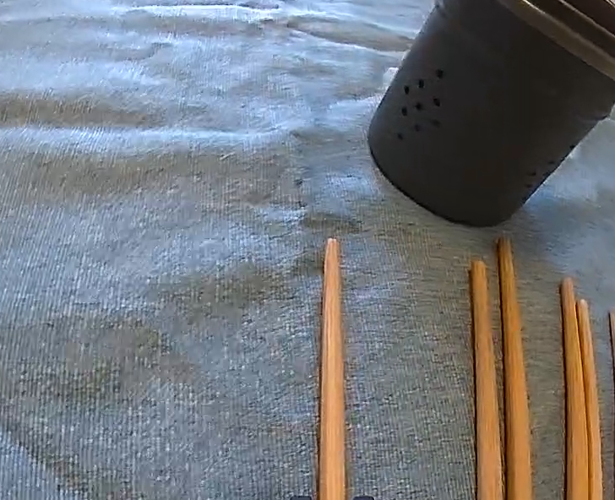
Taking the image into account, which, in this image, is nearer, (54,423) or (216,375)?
(54,423)

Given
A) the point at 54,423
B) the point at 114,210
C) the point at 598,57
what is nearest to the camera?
the point at 54,423

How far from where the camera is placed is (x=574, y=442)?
14.8 cm

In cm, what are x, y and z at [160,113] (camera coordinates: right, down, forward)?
(-5.8, -5.7, 19.9)

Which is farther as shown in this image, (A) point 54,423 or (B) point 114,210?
(B) point 114,210

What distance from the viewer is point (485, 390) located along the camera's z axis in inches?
5.94

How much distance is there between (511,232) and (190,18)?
0.195 metres

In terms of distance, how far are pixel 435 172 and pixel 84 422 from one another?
0.146 meters

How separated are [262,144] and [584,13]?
142 mm

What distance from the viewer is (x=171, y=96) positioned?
208mm

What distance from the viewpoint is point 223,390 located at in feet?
0.437

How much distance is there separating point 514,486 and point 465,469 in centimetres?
1.6

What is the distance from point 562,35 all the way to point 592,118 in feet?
0.134

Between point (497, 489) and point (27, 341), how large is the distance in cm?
13.9

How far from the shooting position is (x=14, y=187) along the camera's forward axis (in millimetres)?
159

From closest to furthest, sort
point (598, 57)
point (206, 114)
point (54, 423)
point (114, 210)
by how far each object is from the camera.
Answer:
point (54, 423), point (598, 57), point (114, 210), point (206, 114)

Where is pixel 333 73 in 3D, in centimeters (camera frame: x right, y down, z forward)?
(1.2, -9.0, 25.1)

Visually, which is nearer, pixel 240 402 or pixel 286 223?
pixel 240 402

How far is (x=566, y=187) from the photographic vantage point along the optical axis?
0.252 metres

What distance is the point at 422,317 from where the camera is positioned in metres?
0.167

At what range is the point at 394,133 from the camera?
0.653ft

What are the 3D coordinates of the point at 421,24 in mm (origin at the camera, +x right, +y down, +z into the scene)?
(74, -160, 330)

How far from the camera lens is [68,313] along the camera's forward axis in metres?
0.135
